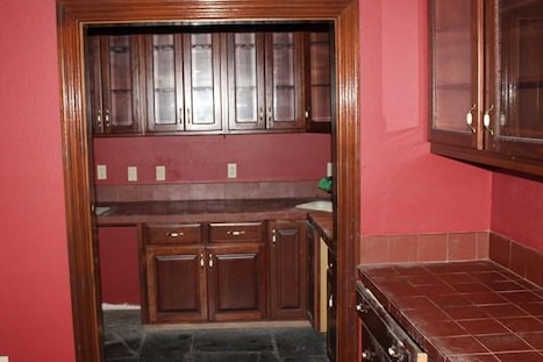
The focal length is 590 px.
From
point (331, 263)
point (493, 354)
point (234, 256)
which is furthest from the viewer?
point (234, 256)

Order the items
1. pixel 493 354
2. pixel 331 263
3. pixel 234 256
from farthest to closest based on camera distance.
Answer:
pixel 234 256 > pixel 331 263 > pixel 493 354

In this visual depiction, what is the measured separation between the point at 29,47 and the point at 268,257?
2.38m

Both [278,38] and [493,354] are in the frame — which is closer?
[493,354]

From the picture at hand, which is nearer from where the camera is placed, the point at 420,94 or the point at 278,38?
the point at 420,94

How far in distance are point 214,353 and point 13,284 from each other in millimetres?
1761

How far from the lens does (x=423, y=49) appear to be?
261cm

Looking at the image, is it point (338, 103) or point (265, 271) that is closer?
point (338, 103)

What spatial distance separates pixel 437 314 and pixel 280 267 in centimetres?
231

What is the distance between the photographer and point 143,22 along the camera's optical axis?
251cm

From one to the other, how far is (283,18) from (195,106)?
2017 mm

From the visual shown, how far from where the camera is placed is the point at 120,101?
4.45 m

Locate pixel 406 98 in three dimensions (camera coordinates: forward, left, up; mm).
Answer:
(2642, -593, 364)

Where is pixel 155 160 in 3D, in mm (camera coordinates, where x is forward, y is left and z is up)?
(4803, 956, 172)

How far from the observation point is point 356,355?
8.97ft

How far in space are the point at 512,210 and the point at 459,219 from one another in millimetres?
240

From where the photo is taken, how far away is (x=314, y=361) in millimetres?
3897

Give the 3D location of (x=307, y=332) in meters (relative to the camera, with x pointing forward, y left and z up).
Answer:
(4.38, -0.27, -1.12)

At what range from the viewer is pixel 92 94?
14.5 feet

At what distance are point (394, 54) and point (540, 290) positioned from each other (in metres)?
1.13

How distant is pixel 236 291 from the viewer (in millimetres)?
4334

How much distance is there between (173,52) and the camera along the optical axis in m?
4.40

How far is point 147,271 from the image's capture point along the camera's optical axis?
4.22 metres
